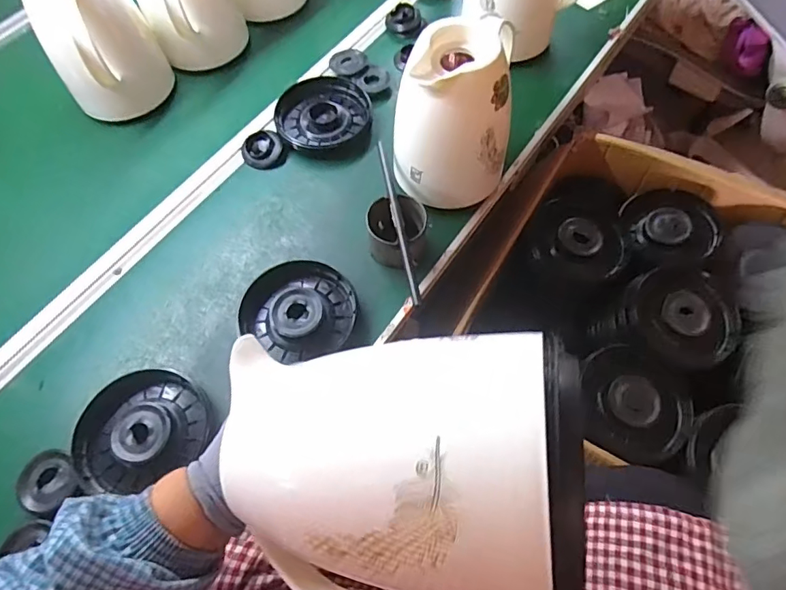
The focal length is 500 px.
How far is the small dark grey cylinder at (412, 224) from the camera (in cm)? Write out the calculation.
Edge pixels: (399, 195), (399, 269)
Real size ≈ 9.1 cm
Apparent size = 269 − 195 = 74 px
Distance = focal length × real size ÷ apparent size = 500 × 9.1 ÷ 74 = 61.5 cm
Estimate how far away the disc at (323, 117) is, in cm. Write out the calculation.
Edge pixels: (273, 118), (373, 118)
Real size ≈ 14.3 cm
Apparent size = 373 − 273 = 100 px
Distance = focal length × real size ÷ apparent size = 500 × 14.3 ÷ 100 = 71.5 cm
